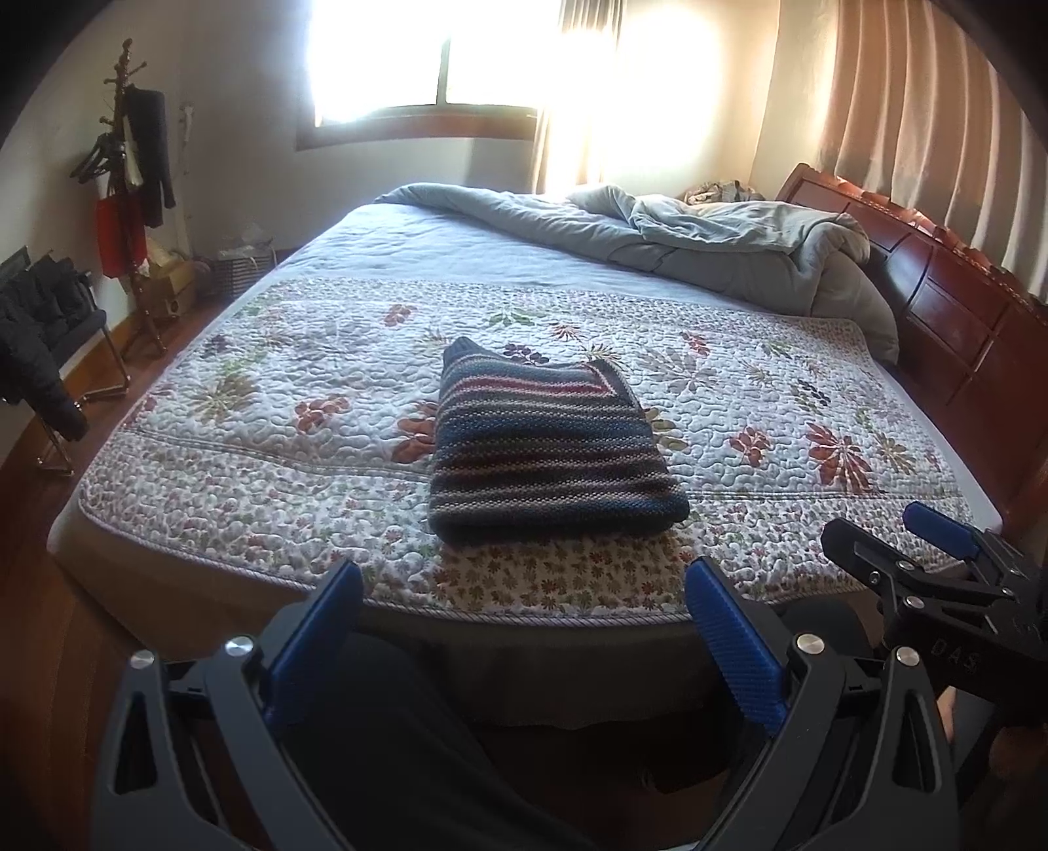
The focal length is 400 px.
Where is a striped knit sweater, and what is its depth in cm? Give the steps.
Location: (551, 450)
Opposite edges: (435, 440), (654, 440)
Apparent span = 654 - 435 = 219 px
True span ≈ 23.1 cm
Depth = focal length × true span / apparent span = 400 × 23.1 / 219 = 42.2 cm
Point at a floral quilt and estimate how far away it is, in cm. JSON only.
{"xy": [274, 456], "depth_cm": 41.4}
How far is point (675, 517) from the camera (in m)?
0.381
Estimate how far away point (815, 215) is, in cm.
92.0
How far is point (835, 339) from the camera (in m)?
0.864
